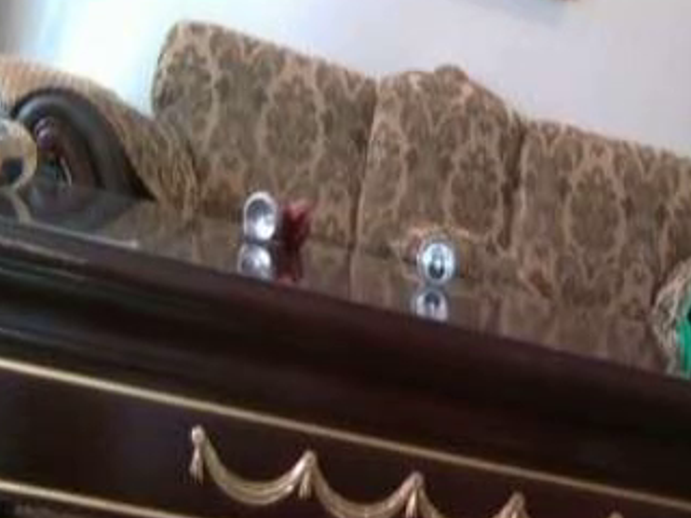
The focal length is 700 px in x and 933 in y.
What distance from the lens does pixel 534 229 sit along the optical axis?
7.991 ft

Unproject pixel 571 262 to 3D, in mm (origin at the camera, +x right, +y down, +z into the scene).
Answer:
(808, 3, 2402)

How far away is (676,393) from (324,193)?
1.878m

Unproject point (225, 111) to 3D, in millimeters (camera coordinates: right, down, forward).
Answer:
(-392, -379, 2539)

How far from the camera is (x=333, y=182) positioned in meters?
2.507

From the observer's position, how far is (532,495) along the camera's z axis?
0.712m

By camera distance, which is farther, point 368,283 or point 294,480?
point 368,283

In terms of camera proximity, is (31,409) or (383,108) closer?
(31,409)

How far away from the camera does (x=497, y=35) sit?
9.135ft

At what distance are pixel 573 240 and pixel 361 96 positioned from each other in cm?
85.3

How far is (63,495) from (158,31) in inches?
92.14

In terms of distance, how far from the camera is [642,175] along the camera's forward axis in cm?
243.1

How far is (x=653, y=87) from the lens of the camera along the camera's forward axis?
107.51 inches

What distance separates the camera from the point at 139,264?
705 millimetres

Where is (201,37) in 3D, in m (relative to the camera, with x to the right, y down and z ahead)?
(-0.474, -0.570, 2.577)

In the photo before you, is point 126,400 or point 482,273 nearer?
point 126,400

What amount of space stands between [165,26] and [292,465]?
2.385 meters

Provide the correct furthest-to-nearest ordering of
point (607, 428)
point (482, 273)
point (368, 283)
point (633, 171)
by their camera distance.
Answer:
1. point (633, 171)
2. point (482, 273)
3. point (368, 283)
4. point (607, 428)

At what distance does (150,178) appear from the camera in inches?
81.76

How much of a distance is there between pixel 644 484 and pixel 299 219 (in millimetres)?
613

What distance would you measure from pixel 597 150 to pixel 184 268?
2090 millimetres

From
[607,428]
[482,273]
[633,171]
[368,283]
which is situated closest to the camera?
[607,428]

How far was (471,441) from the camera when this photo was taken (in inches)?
28.08
